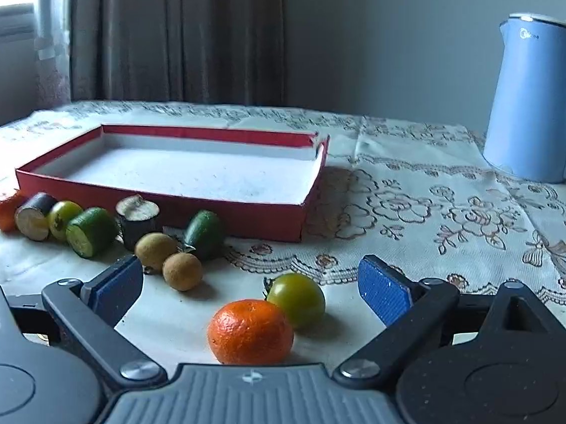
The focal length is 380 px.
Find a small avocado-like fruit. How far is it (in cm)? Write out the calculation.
Pixel: (203, 234)
Opposite edges: (188, 223), (219, 249)
Size in the image = √((219 − 188)² + (249 − 223)²) = 40 px
Physical size ≈ 3.1 cm
Distance = focal length × physical size / size in the image = 380 × 3.1 / 40 = 29.4 cm
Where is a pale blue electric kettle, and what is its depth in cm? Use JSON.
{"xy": [540, 98], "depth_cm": 39.5}
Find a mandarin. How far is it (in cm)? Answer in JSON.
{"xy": [249, 331], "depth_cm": 17.3}
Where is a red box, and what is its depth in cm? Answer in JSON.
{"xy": [254, 220], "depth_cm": 30.3}
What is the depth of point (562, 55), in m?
0.36
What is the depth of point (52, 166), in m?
0.42
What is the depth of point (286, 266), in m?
0.28
